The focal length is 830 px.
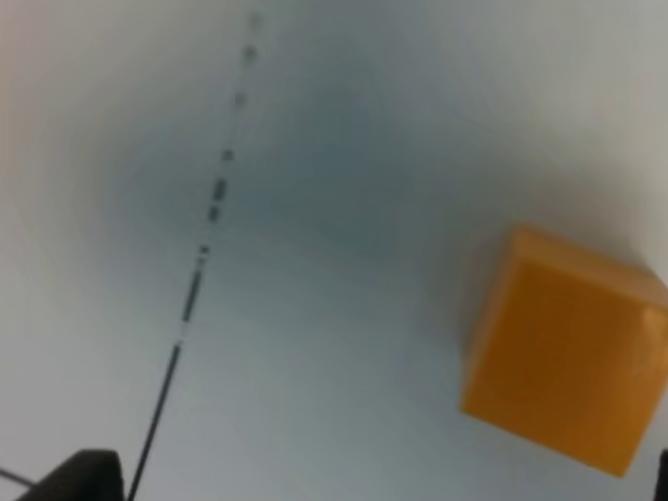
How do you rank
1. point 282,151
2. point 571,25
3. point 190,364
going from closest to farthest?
point 571,25
point 282,151
point 190,364

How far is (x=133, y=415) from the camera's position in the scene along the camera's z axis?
260mm

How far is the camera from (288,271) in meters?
0.234

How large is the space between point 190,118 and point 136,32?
0.026 meters

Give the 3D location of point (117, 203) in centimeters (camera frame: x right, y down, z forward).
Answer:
(-6.1, -1.3, 24.0)

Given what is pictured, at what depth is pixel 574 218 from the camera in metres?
0.213

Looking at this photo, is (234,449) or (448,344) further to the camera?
(234,449)

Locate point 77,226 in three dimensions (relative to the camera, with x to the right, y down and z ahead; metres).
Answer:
(-0.074, -0.007, 0.245)

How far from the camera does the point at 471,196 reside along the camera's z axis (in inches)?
8.49

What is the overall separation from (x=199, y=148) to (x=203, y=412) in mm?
81

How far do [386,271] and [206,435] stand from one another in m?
0.080

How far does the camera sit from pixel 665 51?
0.651ft

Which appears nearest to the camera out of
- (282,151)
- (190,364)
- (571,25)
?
(571,25)

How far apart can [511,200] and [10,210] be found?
0.475ft

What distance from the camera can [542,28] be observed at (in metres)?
0.201

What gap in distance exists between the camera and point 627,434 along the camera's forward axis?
189mm

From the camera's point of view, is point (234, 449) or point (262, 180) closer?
point (262, 180)

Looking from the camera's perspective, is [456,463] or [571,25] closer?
[571,25]

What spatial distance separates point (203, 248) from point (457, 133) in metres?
0.079

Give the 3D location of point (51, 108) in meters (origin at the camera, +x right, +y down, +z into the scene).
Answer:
(-0.078, -0.039, 0.236)

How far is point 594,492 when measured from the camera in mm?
231

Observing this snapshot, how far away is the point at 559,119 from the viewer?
20.5 cm

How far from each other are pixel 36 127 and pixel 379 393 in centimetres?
12.3
